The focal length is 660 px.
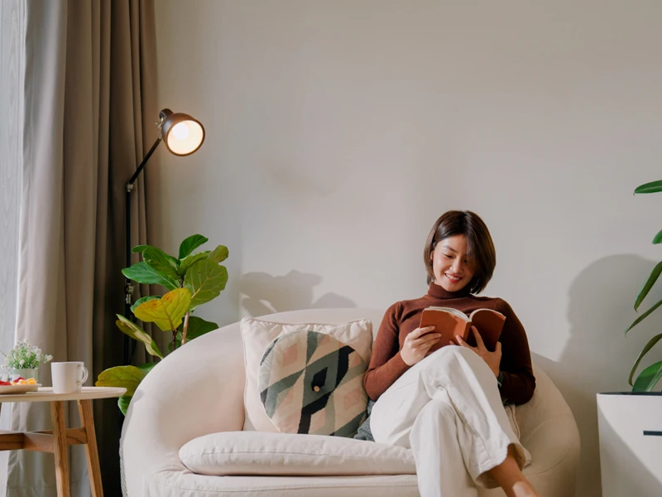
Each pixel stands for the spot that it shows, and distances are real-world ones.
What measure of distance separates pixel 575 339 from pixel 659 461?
2.30 ft

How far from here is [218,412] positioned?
188cm

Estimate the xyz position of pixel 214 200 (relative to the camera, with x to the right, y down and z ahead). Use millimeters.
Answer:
(-491, -205, 2807)

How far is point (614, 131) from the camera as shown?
86.9 inches

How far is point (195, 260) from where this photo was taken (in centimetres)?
238

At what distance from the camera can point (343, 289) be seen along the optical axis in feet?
8.34

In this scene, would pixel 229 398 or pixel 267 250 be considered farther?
pixel 267 250

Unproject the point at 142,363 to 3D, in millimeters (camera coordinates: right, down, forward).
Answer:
(-766, 466, 2703)

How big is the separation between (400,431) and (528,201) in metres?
1.10

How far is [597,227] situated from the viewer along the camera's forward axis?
2.20m

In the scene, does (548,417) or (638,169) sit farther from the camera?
(638,169)

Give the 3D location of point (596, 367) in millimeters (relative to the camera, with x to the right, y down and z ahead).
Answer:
(869, 389, 2171)

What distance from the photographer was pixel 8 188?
7.63 ft

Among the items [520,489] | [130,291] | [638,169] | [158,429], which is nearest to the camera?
[520,489]

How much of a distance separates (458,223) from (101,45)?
5.26 ft

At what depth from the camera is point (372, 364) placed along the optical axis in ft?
6.31

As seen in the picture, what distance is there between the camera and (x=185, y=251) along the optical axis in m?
2.52

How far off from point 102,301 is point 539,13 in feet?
6.33

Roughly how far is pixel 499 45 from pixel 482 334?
118 cm

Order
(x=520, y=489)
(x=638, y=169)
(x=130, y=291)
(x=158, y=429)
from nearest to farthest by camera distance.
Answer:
(x=520, y=489)
(x=158, y=429)
(x=638, y=169)
(x=130, y=291)

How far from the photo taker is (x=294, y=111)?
269cm

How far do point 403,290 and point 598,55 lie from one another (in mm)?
1055

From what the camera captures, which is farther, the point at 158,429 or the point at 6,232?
the point at 6,232
